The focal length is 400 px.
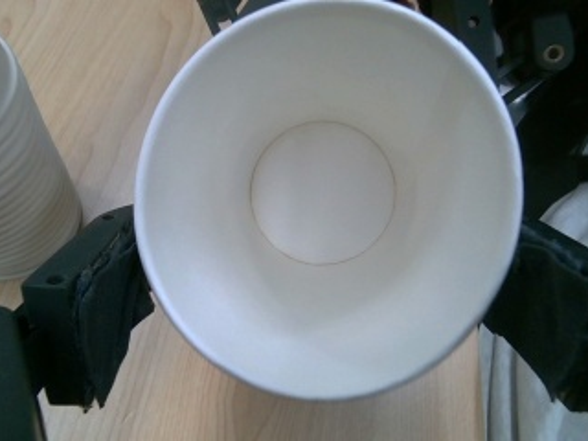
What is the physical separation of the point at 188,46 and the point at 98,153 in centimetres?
11.3

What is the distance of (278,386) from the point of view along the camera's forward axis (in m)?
0.079

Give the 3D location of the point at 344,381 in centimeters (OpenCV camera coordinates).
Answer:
(1.0, 3.3, 8.3)

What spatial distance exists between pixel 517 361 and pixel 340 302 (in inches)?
7.06

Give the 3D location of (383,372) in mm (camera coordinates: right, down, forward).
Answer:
(18, 31, 84)

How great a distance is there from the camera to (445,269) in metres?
0.089

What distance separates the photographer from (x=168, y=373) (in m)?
0.194

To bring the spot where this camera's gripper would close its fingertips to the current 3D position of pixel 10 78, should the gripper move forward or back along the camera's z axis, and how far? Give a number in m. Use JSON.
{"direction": "forward", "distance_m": 0.020}

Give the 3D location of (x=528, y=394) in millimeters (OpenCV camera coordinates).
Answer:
(121, 90, 213)

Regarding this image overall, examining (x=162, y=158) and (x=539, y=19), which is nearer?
(x=162, y=158)

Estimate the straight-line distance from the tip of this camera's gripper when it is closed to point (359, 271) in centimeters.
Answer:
2.6

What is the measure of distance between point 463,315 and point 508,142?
0.032 metres

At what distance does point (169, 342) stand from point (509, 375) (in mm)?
192

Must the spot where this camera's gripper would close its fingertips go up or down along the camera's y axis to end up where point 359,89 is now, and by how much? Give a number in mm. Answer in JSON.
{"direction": "up", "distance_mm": 31}

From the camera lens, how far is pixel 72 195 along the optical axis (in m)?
0.203

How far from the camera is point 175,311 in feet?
0.227

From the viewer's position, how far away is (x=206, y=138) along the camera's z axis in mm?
96

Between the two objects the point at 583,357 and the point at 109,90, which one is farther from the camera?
the point at 109,90

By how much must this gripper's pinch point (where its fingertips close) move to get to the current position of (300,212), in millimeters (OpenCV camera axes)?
(-1, -5, 22)

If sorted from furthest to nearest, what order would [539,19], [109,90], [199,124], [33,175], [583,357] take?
[109,90]
[33,175]
[539,19]
[199,124]
[583,357]

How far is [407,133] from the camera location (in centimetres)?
9.4

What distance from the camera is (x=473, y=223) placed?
0.257 feet

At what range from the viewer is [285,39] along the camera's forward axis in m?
0.086

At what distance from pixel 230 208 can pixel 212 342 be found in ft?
0.156

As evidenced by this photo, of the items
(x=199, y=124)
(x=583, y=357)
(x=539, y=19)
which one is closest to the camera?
(x=583, y=357)

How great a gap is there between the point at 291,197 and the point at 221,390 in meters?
0.118

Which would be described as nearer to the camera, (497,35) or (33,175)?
(497,35)
